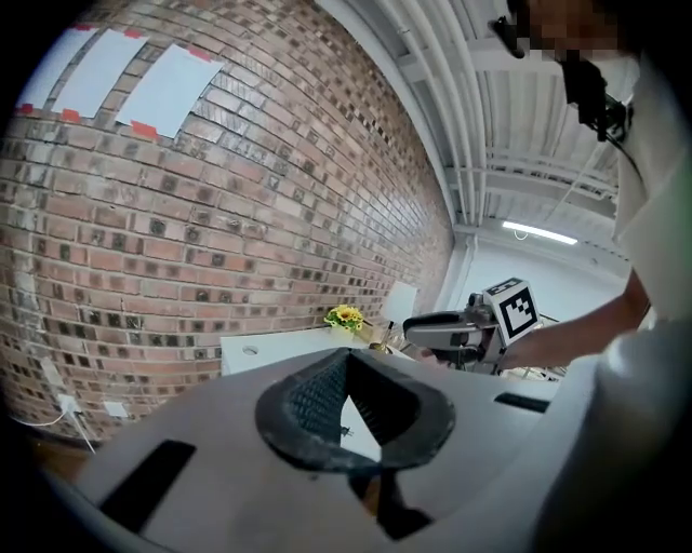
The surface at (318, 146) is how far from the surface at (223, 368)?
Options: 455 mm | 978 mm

978 mm

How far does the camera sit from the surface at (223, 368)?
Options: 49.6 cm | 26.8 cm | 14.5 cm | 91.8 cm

49.6 cm

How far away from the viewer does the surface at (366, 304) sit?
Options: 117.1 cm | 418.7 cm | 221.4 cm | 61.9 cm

117.1 cm

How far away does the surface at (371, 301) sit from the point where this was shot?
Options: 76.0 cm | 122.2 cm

122.2 cm

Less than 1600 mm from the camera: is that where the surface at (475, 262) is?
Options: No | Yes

No

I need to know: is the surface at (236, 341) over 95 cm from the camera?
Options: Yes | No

No

